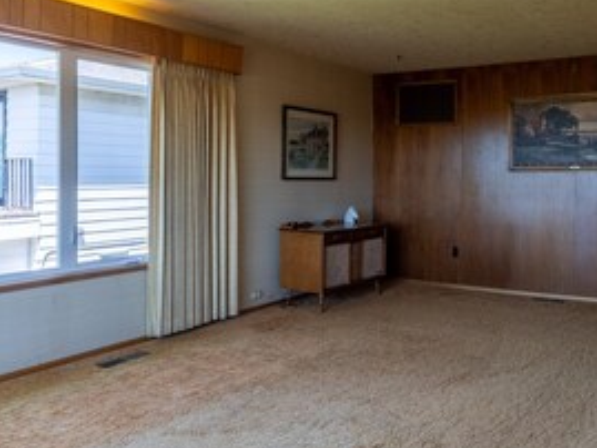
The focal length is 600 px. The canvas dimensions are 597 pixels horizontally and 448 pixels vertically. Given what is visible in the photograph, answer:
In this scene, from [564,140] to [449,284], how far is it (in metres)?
2.05

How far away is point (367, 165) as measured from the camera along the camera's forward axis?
7097 millimetres

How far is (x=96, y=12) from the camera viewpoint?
421cm

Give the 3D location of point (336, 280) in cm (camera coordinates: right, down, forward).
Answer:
(40, 52, 579)

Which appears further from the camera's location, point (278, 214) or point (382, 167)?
point (382, 167)

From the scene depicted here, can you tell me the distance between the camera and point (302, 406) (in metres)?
3.38

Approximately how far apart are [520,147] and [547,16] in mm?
1996

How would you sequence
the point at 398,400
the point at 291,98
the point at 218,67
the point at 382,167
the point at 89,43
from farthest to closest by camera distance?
the point at 382,167, the point at 291,98, the point at 218,67, the point at 89,43, the point at 398,400

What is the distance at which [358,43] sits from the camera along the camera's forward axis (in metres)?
5.46

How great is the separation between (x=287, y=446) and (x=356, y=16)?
3159mm

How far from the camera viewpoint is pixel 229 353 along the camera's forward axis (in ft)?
14.4

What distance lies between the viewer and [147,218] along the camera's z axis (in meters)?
4.77

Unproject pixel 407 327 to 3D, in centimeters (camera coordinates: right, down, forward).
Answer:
(92, 83, 496)

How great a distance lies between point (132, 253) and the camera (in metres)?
4.80

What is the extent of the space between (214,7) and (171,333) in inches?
98.0

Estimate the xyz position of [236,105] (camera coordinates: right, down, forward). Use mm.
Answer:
(-503, -1049, 5316)

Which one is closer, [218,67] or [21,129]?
[21,129]

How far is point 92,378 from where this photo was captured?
13.2 ft

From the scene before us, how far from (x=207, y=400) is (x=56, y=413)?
0.75 meters

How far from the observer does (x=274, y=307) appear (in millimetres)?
5746

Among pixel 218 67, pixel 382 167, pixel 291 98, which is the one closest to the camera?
pixel 218 67

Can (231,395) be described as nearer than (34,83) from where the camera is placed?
Yes

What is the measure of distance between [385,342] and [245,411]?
1504 millimetres
